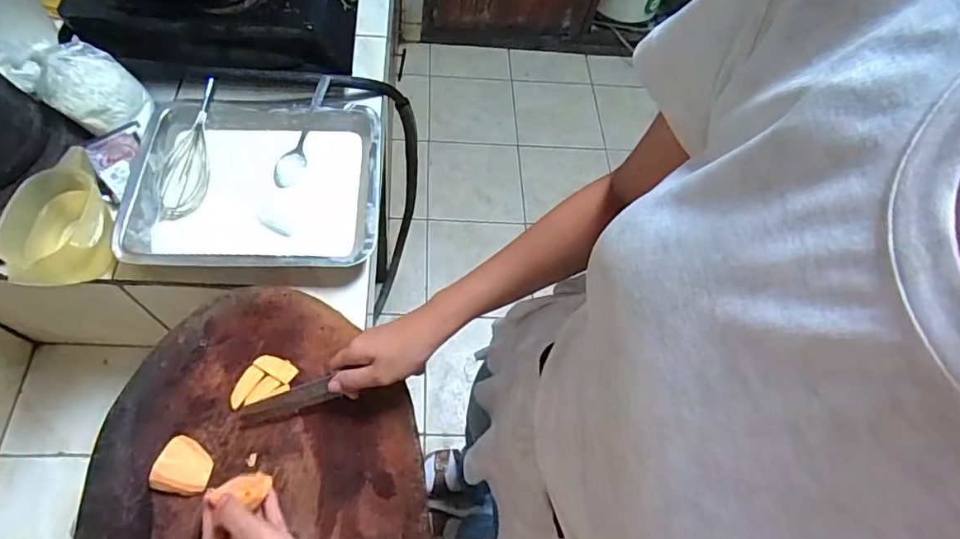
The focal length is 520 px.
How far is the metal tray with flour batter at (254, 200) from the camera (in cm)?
68.1
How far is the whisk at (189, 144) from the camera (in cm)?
69.1
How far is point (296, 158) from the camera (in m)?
0.712
